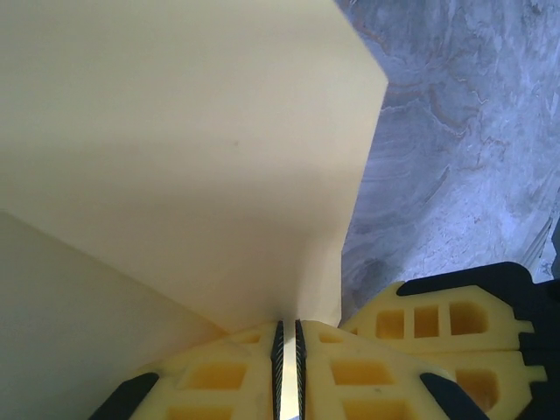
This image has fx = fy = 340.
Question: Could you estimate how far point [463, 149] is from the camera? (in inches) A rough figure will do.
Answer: approximately 7 inches

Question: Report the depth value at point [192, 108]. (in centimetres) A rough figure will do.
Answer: approximately 6 centimetres

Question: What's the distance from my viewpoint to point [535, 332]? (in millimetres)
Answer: approximately 86 millimetres

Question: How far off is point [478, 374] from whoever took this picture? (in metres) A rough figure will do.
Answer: approximately 0.09 metres

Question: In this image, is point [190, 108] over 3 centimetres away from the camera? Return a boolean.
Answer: true

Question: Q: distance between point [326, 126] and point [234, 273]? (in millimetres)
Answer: approximately 44 millimetres

